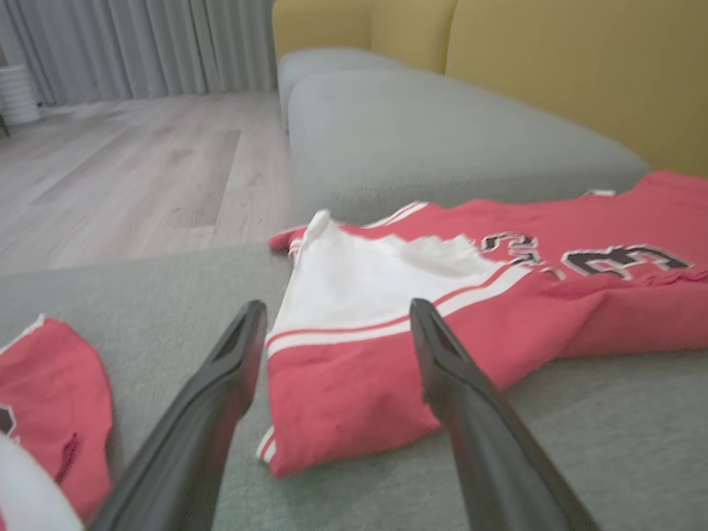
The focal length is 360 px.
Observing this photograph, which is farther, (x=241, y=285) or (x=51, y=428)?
(x=241, y=285)

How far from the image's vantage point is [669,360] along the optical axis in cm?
17.5

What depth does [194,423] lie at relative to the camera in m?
0.064

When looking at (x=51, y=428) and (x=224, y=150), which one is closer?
(x=51, y=428)

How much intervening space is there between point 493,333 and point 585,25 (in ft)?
2.884

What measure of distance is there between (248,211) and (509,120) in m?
0.804

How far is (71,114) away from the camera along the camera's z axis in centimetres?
253.3

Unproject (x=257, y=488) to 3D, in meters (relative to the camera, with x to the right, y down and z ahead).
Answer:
(-0.036, 0.083, 0.127)

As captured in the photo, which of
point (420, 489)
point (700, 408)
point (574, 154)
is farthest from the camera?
point (574, 154)

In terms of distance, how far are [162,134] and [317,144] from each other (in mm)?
1751

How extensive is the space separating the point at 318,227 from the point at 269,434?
143mm

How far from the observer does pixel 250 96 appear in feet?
9.382

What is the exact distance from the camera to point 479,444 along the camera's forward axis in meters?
0.063

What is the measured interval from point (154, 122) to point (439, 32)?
1770 millimetres

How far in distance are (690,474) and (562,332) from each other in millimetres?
67

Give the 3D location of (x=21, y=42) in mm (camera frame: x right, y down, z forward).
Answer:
(-2559, -1729, 2581)

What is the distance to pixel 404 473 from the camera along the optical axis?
13.2 cm

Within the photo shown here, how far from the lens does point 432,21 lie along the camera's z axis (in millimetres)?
1418

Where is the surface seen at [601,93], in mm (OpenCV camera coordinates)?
(480, -335, 721)

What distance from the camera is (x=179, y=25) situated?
2784 millimetres

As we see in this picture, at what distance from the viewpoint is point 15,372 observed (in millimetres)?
166

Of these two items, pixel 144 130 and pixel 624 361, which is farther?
pixel 144 130

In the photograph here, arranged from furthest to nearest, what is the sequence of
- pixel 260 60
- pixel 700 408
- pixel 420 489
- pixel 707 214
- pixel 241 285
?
pixel 260 60 > pixel 707 214 > pixel 241 285 > pixel 700 408 > pixel 420 489
